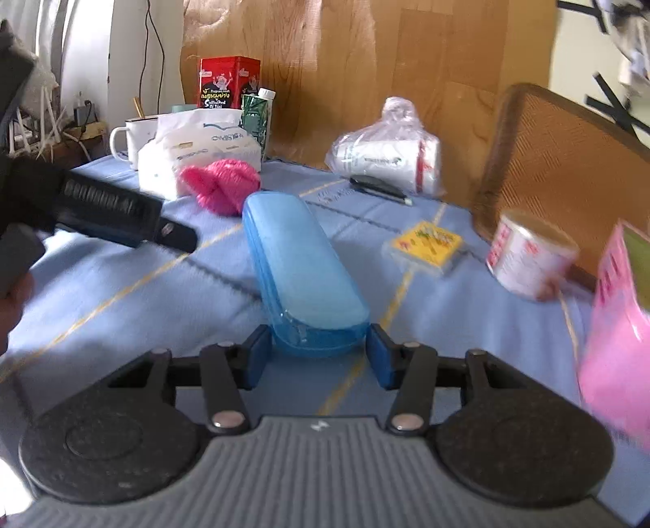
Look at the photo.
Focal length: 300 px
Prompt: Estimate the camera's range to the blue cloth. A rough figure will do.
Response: 17 cm

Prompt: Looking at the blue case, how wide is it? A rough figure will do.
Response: 4 cm

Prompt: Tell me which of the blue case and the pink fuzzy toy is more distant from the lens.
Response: the pink fuzzy toy

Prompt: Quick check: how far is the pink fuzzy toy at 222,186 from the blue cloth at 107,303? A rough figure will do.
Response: 14 cm

